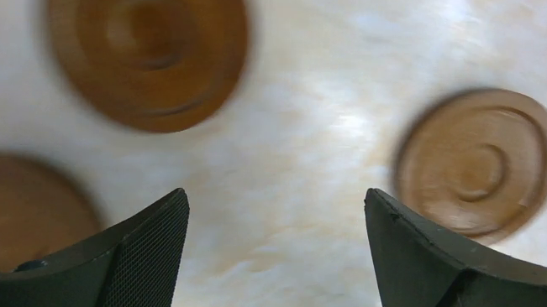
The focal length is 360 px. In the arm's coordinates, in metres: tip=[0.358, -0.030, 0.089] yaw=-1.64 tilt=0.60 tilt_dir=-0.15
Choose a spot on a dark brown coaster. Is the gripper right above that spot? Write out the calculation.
Dark brown coaster: pixel (479, 159)
Where the gripper would land: (269, 149)
Error right in the picture ≈ 0.134 m
Error up in the picture ≈ -0.009 m
Picture right, in the arm's axes = (cos(yaw), sin(yaw)) = (cos(-1.64), sin(-1.64)) = (-0.069, -0.998)
Picture up, in the arm's axes = (-sin(yaw), cos(yaw)) = (0.998, -0.069)
Move = error right * picture right + error up * picture up = 0.134 * (-0.069, -0.998) + (-0.009) * (0.998, -0.069) = (-0.018, -0.133) m
Target = tip + move = (0.358, -0.030) + (-0.018, -0.133) = (0.340, -0.163) m
Distance to move = sqrt((-0.018)^2 + (-0.133)^2) = 0.134 m
Lined up (within 0.02 m)? 0.134 >= 0.02, so no
